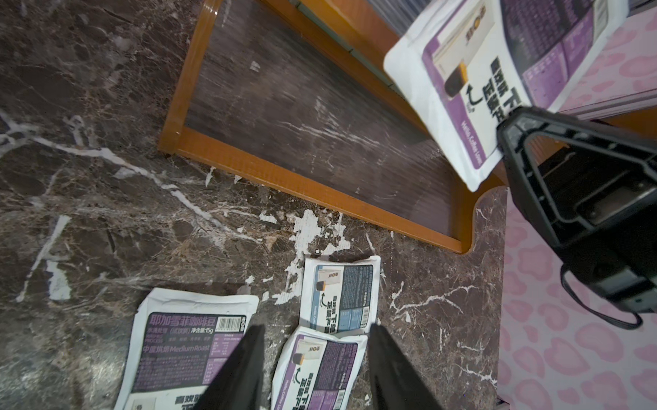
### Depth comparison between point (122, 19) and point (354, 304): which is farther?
point (354, 304)

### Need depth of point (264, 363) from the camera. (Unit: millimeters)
77 millimetres

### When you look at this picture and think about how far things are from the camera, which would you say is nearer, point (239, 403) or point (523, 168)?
point (239, 403)

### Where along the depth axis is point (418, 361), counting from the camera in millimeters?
421 millimetres

